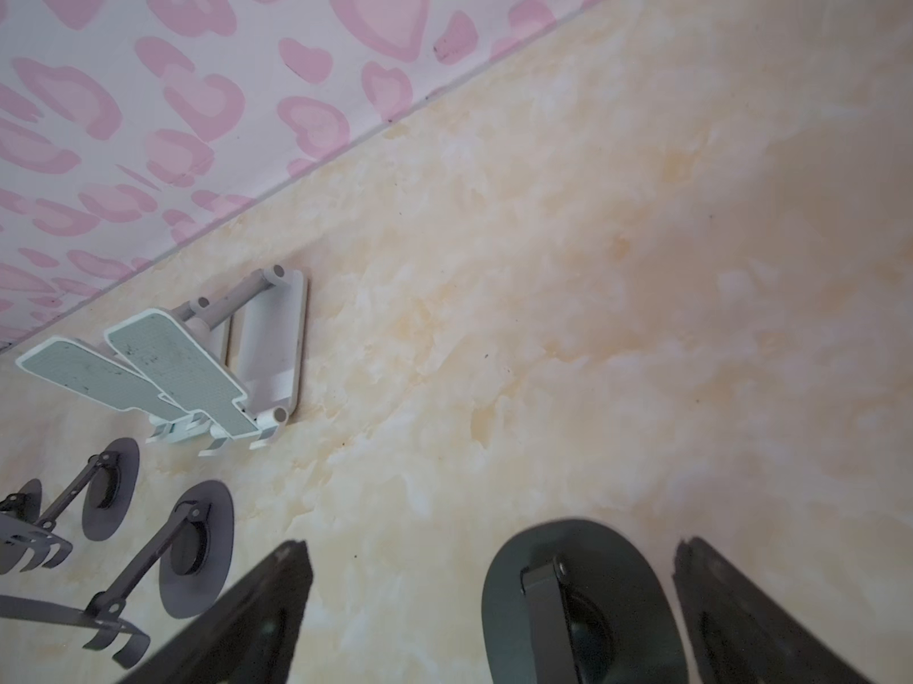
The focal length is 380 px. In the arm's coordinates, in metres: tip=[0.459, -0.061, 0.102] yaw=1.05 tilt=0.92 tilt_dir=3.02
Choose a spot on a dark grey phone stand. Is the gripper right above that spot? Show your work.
Dark grey phone stand: pixel (190, 545)
Spot straight below the gripper: (576, 533)
Offset right in the picture ≈ -0.274 m
Offset up in the picture ≈ -0.015 m
Picture right, in the arm's axes = (cos(yaw), sin(yaw)) = (cos(1.05), sin(1.05)) = (0.498, 0.867)
Picture up, in the arm's axes = (-sin(yaw), cos(yaw)) = (-0.867, 0.498)
Move = offset right × picture right + offset up × picture up = -0.274 × (0.498, 0.867) + (-0.015) × (-0.867, 0.498) = (-0.123, -0.245) m
Goal = tip + move = (0.459, -0.061) + (-0.123, -0.245) = (0.336, -0.306) m
Distance to move = √((-0.123)² + (-0.245)²) = 0.274 m
Lined up (within 0.02 m)? 0.274 ≥ 0.02, so no
